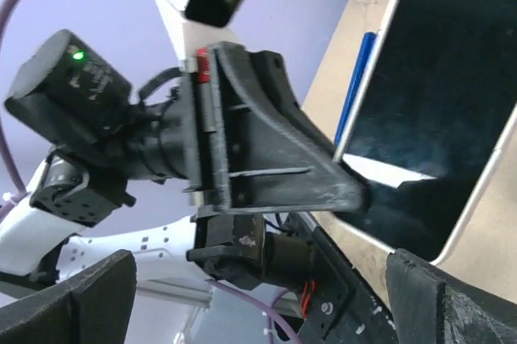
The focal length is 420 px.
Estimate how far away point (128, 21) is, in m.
0.610
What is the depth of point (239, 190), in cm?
25.2
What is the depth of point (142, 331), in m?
0.994
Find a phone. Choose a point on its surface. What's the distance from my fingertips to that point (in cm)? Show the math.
Where the fingertips would meet: pixel (261, 258), depth ≈ 15.0 cm
Phone: pixel (473, 28), depth ≈ 18.0 cm
Forward = object depth - fingertip depth = 18.0 - 15.0 = 3.0 cm
Right of the fingertips ≈ 9.1 cm
Down from the fingertips ≈ -9.6 cm
Total distance = sqrt(forward^2 + right^2 + down^2) = sqrt(3.0^2 + 9.1^2 + (-9.6)^2) = 13.6 cm
